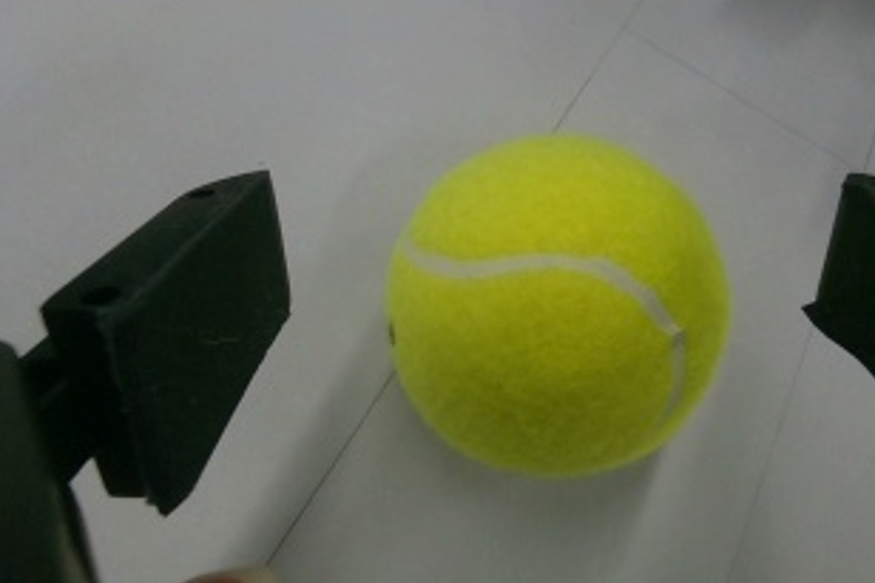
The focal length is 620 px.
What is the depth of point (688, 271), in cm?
10.2
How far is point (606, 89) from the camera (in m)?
0.193
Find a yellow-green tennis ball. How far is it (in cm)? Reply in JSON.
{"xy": [558, 285], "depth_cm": 9.4}
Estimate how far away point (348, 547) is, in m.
0.129
